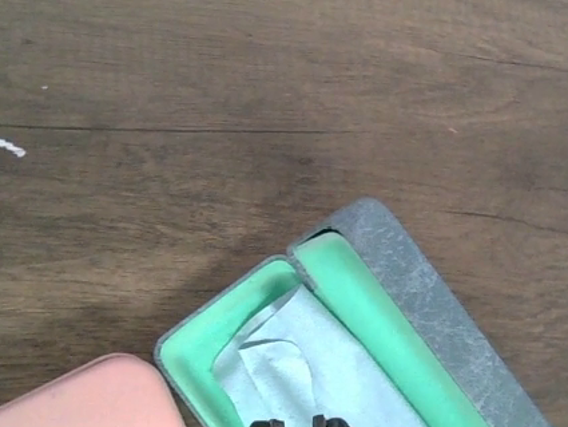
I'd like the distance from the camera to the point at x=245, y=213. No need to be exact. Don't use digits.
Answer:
Twenty-three centimetres
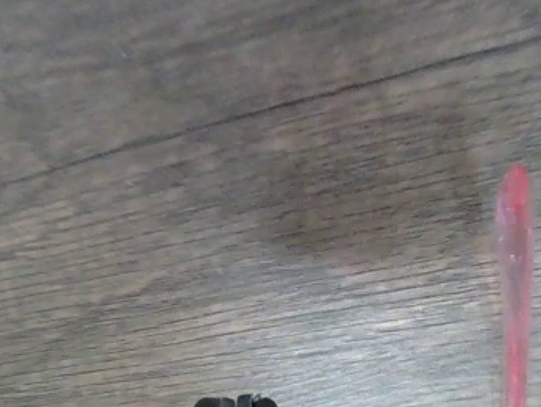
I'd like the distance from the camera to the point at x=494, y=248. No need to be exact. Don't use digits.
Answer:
Twelve centimetres
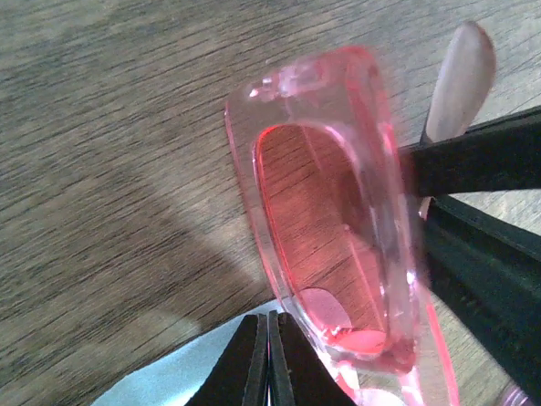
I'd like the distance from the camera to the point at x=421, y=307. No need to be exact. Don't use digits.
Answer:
Thirteen centimetres
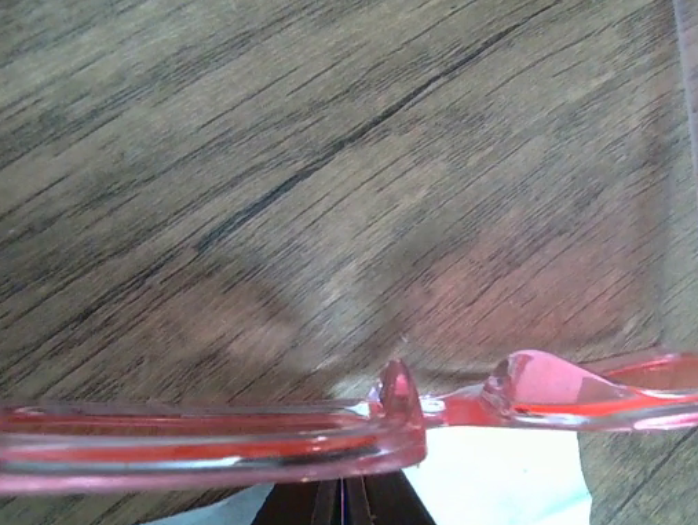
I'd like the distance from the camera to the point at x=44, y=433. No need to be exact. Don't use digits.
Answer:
Eight centimetres
